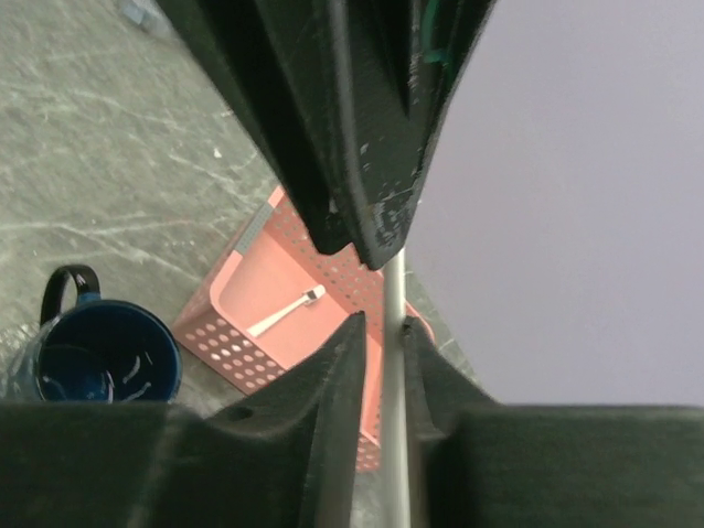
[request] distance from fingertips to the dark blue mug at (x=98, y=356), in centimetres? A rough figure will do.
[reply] Roughly 31 centimetres.
